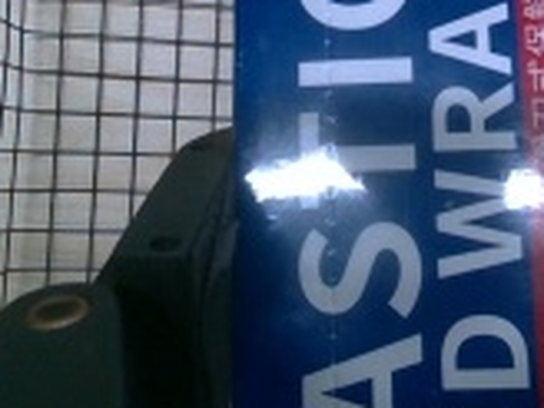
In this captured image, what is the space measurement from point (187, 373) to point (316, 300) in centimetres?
1.4

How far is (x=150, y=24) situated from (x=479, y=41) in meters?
0.191

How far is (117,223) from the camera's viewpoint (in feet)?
0.823

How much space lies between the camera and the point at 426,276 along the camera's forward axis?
0.235 ft

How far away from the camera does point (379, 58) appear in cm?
7.3

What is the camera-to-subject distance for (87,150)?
249 mm

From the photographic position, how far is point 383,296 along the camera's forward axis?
7.2 cm

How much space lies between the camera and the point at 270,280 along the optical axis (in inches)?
2.93

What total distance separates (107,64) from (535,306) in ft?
0.666

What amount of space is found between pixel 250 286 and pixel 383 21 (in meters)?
0.030

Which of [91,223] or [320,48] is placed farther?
[91,223]

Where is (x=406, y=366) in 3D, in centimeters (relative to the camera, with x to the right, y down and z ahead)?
(1.3, 1.6, 7.2)

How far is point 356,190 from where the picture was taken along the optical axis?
0.073 metres

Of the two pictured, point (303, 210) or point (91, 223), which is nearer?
point (303, 210)

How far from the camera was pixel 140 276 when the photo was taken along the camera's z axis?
70 mm

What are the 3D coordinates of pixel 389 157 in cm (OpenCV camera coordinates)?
(1.2, -0.5, 7.3)

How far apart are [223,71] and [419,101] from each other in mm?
182

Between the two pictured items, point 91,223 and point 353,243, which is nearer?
point 353,243

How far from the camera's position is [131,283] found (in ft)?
0.229

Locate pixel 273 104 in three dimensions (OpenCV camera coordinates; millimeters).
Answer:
(0, -10, 74)
